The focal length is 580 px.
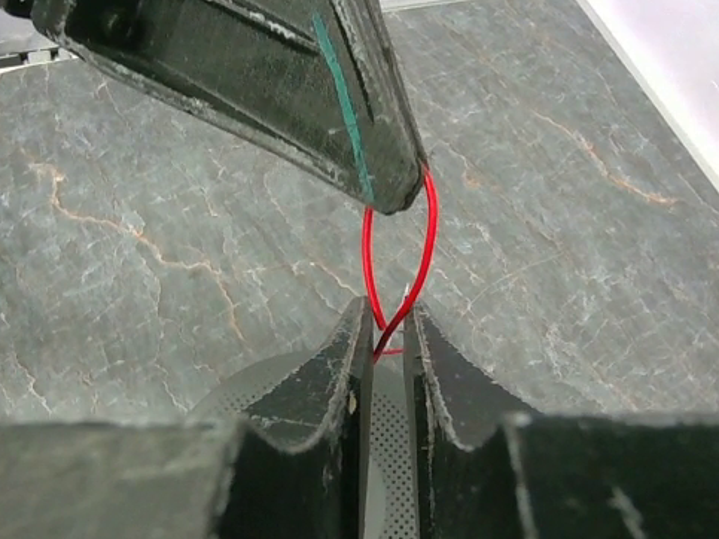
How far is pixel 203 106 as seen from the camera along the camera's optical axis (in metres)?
0.12

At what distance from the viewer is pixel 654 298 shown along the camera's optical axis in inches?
21.11

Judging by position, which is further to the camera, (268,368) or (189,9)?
(268,368)

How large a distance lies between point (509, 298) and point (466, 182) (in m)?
0.13

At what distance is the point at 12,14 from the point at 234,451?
134 mm

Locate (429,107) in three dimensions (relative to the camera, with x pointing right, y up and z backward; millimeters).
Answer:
(76, 175, -619)

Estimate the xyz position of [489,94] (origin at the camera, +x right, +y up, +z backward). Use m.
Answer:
(0.145, 0.196, -0.638)

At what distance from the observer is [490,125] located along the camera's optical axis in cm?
61.6

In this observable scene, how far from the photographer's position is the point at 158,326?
1.587 feet

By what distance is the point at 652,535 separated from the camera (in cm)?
3.0

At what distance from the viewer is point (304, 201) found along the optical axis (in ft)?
1.81

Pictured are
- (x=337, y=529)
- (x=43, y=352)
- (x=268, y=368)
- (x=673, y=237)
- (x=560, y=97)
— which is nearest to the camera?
(x=337, y=529)

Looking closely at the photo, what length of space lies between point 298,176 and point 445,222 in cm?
14.9

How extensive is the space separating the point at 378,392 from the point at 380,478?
5.6 centimetres

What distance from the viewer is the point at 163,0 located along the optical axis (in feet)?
0.42

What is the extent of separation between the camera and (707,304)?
21.18 inches

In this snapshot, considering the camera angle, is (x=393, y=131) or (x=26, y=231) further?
(x=26, y=231)
